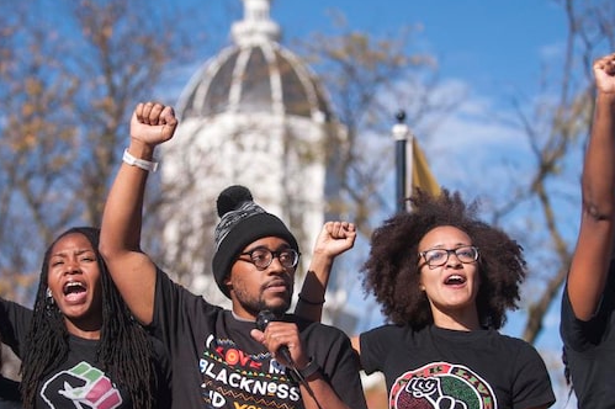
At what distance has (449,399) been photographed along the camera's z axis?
4341 mm

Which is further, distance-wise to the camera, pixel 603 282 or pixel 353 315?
pixel 353 315

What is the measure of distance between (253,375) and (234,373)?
0.22 feet

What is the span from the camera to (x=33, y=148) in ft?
70.7

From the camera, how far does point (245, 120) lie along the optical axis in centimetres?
2401

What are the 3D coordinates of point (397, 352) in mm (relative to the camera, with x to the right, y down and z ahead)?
(338, 558, 4582)

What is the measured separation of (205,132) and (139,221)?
19.4 meters

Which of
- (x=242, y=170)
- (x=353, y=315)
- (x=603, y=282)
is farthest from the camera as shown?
(x=353, y=315)

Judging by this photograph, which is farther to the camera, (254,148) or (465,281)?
(254,148)

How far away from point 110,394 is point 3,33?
19.1 metres

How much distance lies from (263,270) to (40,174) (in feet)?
58.6

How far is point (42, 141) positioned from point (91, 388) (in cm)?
1756

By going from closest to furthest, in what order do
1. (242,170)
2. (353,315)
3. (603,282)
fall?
(603,282), (242,170), (353,315)

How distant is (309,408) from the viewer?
4164 mm

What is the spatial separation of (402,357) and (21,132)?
17.9 meters

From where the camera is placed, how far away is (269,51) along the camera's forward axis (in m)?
25.9

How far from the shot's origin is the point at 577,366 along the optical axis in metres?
4.55

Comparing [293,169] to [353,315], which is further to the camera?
[353,315]

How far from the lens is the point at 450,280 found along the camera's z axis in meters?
4.68

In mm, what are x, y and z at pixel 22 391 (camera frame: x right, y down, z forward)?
(-1096, 719, 4627)

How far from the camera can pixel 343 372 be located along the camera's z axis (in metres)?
4.42

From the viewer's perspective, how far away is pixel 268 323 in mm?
4194

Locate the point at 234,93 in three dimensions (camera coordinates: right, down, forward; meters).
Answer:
(-1.42, -2.18, 23.79)
